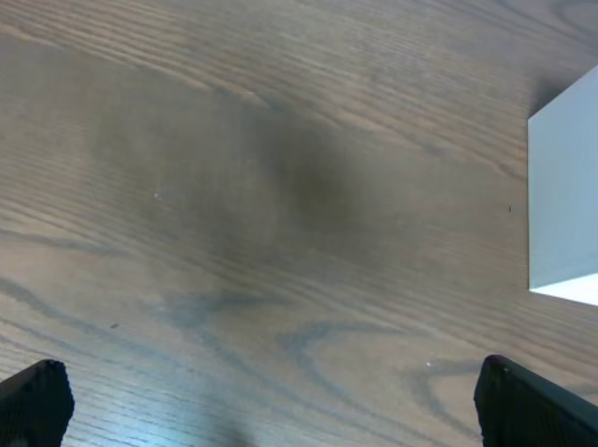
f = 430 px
Find: distance between gripper tips and the box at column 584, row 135. Round it.
=> The straight-line distance between the gripper tips and the box is 40 cm.
